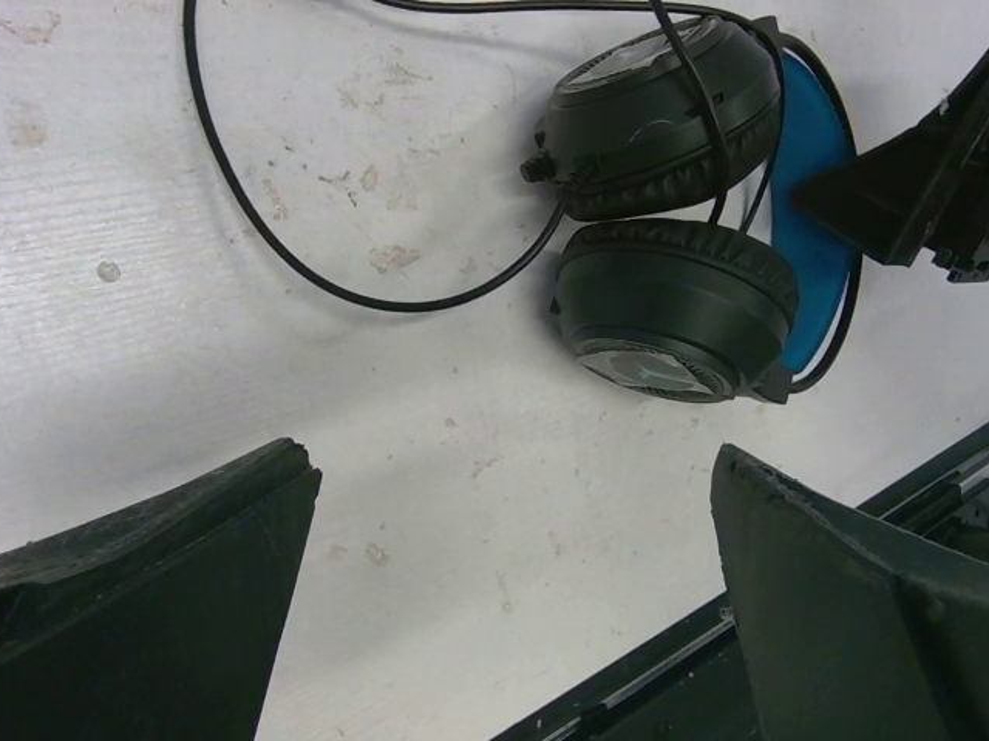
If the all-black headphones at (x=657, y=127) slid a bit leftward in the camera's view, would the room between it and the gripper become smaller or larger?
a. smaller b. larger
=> a.
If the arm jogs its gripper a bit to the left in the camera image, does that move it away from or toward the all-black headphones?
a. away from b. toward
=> a.
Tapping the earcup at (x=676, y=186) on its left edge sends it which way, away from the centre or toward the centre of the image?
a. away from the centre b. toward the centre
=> a.
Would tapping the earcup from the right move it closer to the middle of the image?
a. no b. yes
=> b.
